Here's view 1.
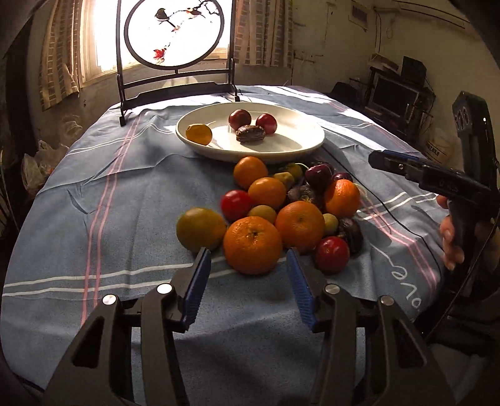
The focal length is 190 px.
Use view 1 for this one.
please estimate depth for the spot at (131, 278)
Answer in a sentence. The camera is 5.2 inches from the spot at (131, 278).
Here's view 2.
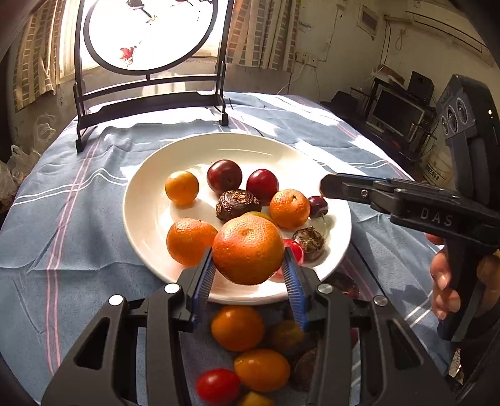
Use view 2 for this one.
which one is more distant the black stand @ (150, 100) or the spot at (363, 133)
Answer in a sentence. I think the spot at (363, 133).
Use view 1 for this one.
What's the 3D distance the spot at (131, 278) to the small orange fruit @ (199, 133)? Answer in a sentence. I get 8.5 inches.
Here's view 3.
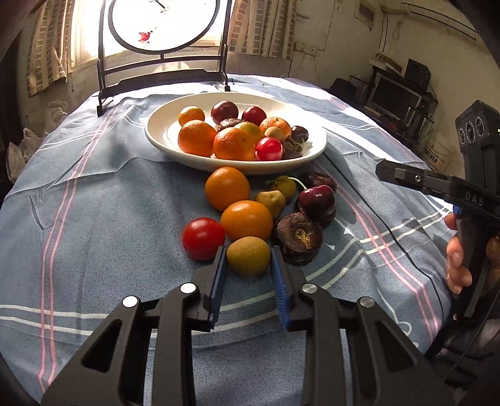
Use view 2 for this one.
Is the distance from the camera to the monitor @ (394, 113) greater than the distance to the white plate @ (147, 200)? yep
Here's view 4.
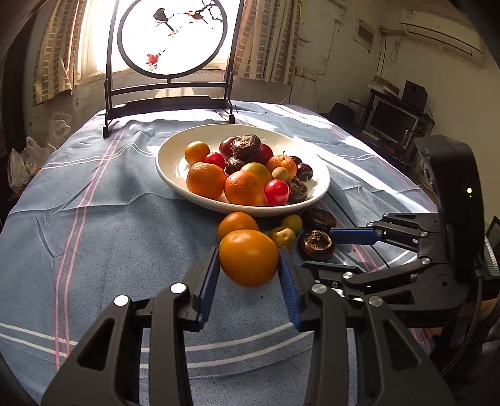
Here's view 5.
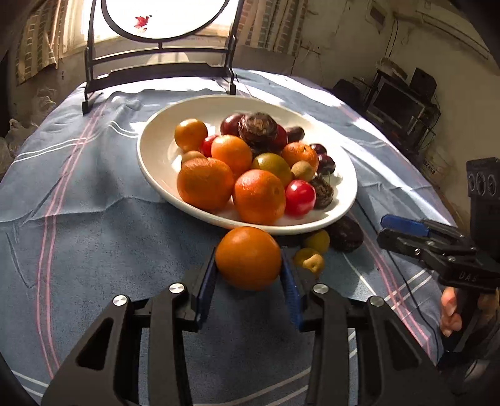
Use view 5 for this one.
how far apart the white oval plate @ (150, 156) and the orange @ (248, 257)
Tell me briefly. 5.4 inches
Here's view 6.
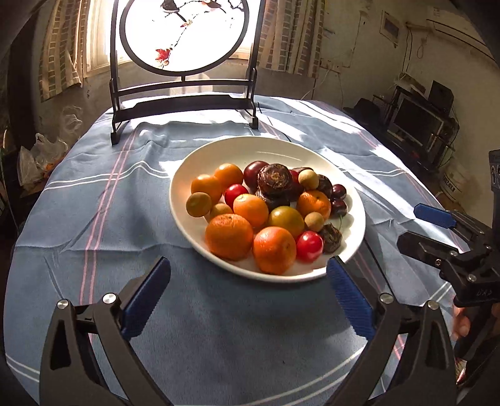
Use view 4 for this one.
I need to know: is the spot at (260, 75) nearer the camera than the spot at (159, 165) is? nope
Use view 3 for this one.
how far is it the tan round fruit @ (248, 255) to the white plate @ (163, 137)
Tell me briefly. approx 8.0 inches
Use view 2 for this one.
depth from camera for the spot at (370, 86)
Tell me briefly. About 46.4 inches from the camera.
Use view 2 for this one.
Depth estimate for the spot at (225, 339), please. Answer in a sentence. It's about 4.1 inches away.
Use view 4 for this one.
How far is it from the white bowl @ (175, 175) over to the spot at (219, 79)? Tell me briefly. Close to 42.7 inches.
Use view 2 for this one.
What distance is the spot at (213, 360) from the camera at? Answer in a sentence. It's 4.3 inches away.
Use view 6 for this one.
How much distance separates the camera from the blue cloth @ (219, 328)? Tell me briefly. 5.6 inches.
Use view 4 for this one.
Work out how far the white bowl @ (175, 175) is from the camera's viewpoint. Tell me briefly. 9.7 inches or so.
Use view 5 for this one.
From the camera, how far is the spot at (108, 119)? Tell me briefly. 8.4 inches from the camera.
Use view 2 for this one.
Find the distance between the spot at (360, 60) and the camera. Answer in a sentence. I'd estimate 40.6 inches.
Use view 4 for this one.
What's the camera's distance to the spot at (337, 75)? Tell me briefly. Somewhere near 46.7 inches.
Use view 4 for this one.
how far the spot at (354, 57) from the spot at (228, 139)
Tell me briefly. About 67.3 inches.
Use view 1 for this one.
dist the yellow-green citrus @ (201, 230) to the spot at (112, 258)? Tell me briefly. Somewhere around 3.8 inches.
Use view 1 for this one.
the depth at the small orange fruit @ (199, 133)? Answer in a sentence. The small orange fruit @ (199, 133) sits about 10.4 inches away.
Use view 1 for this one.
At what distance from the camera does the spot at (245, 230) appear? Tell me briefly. Roughly 5.4 inches from the viewpoint.
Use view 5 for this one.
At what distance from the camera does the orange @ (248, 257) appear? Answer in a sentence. Its depth is about 3.8 inches.
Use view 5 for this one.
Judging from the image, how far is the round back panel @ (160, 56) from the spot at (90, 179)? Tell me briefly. approx 41.6 inches
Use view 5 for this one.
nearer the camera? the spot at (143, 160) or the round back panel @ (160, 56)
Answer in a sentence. The spot at (143, 160) is the nearer one.
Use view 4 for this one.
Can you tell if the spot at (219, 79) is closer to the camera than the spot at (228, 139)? nope
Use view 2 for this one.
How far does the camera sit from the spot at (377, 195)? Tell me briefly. 3.9 inches, roughly.
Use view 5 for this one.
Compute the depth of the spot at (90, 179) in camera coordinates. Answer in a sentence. It's 6.1 inches away.
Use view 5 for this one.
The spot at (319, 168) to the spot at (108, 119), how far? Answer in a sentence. It comes to 12.1 inches.
